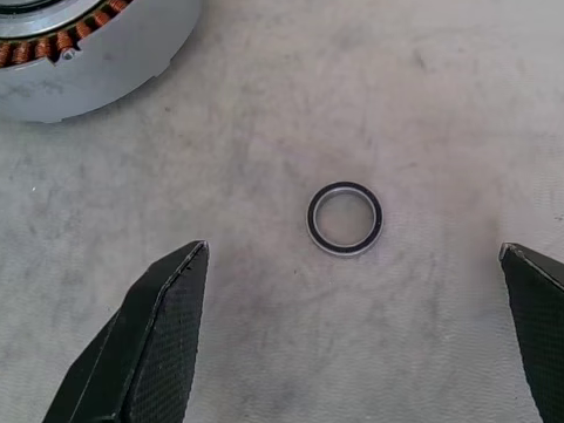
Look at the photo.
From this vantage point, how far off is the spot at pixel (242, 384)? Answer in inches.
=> Roughly 4.3in from the viewpoint.
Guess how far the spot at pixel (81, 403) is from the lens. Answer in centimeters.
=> 6.5cm or so.
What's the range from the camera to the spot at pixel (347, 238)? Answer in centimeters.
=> 11.8cm.
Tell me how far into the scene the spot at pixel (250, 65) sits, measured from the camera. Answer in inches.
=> Roughly 5.4in from the viewpoint.
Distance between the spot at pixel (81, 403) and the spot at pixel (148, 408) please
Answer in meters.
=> Estimated: 0.010m.
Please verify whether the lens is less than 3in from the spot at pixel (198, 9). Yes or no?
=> No.
